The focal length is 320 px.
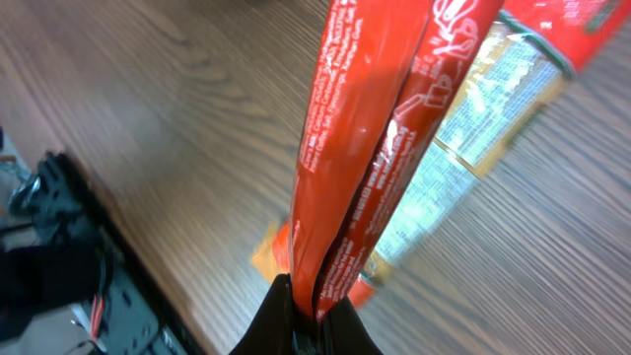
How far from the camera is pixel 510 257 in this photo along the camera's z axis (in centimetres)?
21.7

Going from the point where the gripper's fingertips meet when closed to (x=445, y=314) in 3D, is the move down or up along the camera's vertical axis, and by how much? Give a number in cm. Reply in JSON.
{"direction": "down", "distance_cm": 6.5}

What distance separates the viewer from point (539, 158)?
0.21 meters

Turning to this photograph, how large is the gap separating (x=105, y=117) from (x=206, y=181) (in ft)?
0.53

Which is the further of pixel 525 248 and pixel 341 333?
pixel 525 248

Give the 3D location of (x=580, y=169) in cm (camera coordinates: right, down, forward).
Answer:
(17.5, -0.5, 20.7)

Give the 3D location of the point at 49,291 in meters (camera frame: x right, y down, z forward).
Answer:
(-0.213, 0.093, 0.257)

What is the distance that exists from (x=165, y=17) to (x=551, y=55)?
0.35 m

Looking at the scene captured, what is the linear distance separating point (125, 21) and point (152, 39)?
50 mm

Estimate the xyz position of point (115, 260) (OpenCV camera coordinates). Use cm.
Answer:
(-19.0, 8.2, 30.7)

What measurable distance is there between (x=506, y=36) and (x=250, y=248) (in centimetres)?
24.8

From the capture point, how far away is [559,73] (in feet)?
0.63

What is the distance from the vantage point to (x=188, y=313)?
0.31m

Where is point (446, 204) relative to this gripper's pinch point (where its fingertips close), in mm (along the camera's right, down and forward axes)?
(88, -16, 115)

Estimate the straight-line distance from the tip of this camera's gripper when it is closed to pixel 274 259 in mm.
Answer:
163

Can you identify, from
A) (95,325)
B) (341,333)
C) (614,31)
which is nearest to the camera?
(341,333)

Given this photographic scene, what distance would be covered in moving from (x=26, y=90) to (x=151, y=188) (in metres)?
0.26

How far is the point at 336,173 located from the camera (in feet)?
0.22

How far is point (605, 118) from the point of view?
0.20 meters

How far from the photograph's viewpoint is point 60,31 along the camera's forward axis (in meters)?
0.40

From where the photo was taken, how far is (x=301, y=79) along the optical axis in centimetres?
28.0

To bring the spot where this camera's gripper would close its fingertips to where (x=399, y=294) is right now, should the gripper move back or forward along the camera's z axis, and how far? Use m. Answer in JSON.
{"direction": "forward", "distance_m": 0.146}

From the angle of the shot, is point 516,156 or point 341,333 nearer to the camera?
point 341,333

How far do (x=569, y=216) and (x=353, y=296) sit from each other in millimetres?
152

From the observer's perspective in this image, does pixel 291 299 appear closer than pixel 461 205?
Yes

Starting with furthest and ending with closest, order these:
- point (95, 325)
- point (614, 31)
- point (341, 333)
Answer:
1. point (95, 325)
2. point (614, 31)
3. point (341, 333)

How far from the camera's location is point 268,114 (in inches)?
11.40
